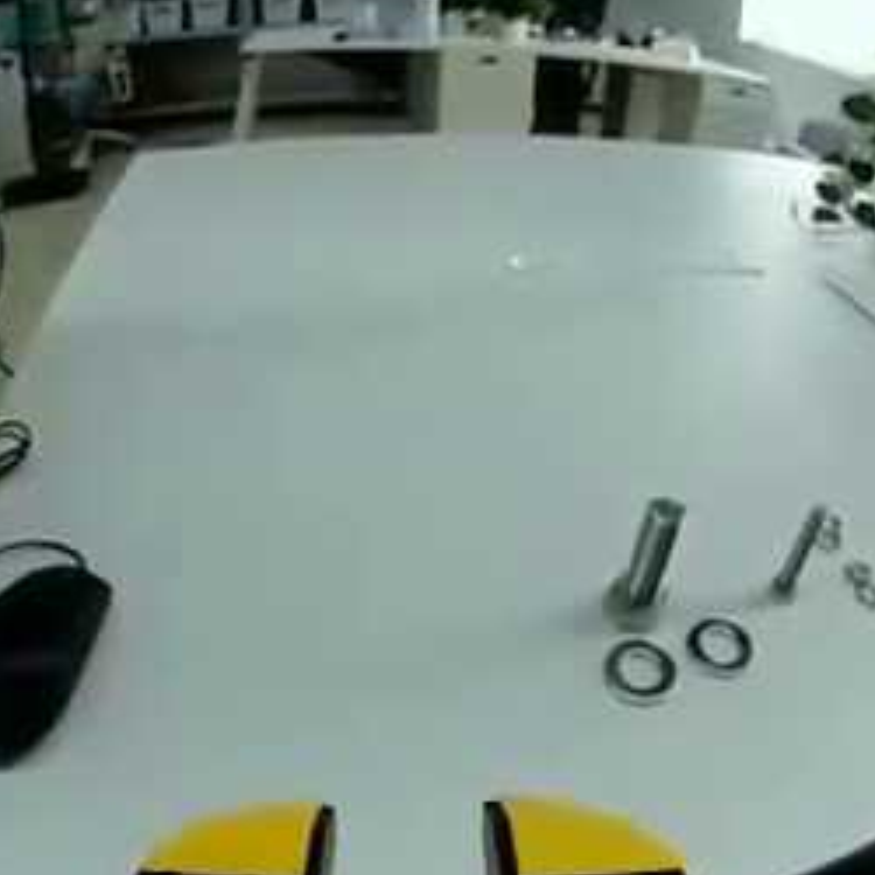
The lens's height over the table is 28.1cm.
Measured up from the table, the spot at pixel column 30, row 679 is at 2.4cm.
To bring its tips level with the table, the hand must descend 16.3cm.
